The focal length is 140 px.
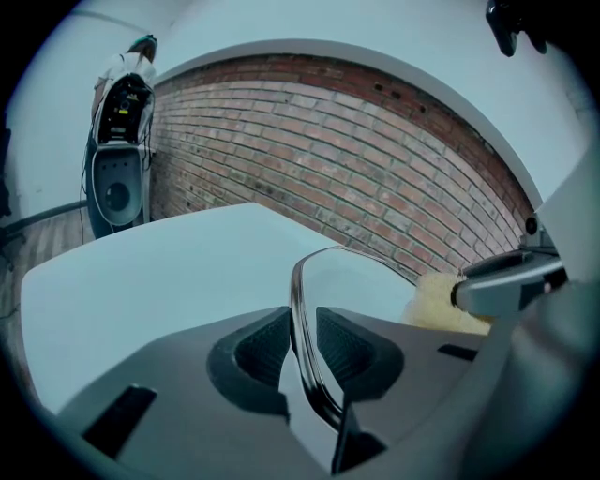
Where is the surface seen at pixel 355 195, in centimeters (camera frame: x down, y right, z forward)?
(-16.6, 20.4, 50.7)

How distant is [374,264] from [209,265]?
0.946 feet

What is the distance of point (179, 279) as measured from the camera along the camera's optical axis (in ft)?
0.44

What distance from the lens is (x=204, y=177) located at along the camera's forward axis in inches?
26.47

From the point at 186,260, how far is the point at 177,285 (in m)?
0.04

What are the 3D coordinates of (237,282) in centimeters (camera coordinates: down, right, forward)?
(5.8, -8.6, 17.4)

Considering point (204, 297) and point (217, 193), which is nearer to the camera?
point (204, 297)

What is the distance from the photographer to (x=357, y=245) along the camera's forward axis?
0.56 metres

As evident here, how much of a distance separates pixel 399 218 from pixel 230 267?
0.58m

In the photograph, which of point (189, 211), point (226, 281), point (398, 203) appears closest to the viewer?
point (226, 281)

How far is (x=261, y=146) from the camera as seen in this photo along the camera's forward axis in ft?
1.79

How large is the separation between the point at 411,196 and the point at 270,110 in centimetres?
68.3

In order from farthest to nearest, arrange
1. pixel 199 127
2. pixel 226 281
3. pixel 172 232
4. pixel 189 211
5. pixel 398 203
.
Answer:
1. pixel 189 211
2. pixel 199 127
3. pixel 398 203
4. pixel 172 232
5. pixel 226 281

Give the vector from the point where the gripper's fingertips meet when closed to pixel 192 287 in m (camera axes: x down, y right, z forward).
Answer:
(0.003, -0.136, 0.027)

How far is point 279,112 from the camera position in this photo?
480 mm

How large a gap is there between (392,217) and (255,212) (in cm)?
49.6

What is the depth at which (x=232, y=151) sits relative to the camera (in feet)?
1.92

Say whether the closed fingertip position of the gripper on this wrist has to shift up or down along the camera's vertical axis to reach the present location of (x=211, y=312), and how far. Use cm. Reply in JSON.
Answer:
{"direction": "down", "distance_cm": 2.4}

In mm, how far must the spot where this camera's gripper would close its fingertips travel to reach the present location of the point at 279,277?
115

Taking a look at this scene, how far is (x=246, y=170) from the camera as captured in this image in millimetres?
595

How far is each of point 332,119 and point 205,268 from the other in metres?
0.62

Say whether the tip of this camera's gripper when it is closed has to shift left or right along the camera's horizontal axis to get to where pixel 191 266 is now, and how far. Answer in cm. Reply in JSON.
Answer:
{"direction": "left", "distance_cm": 15.4}

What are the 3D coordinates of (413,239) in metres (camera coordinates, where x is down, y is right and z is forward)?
(0.002, 0.452, 0.486)

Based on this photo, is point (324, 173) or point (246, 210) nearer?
point (246, 210)

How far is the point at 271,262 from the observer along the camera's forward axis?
239 mm

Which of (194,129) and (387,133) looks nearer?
(387,133)

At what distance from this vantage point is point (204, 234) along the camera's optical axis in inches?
8.76
